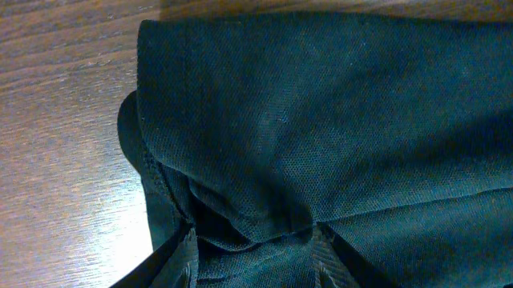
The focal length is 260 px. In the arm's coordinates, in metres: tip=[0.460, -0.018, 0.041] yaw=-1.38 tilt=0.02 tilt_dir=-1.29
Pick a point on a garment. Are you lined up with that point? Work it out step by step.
Garment: pixel (309, 118)
Where the gripper would land: (254, 217)
Offset right in the image: about 0.023 m
Offset up in the image: about 0.035 m
Image right, in the arm's axes = (cos(yaw), sin(yaw)) = (cos(-1.38), sin(-1.38)) = (0.190, -0.982)
Image up, in the arm's axes = (-sin(yaw), cos(yaw)) = (0.982, 0.190)
Move = offset right * image right + offset up * image up = 0.023 * (0.190, -0.982) + 0.035 * (0.982, 0.190) = (0.039, -0.016) m
Target = tip + move = (0.460, -0.018) + (0.039, -0.016) = (0.499, -0.034) m
Length of the move = sqrt(0.039^2 + (-0.016)^2) = 0.042 m
Lined up (within 0.02 m)? 0.042 >= 0.02, so no
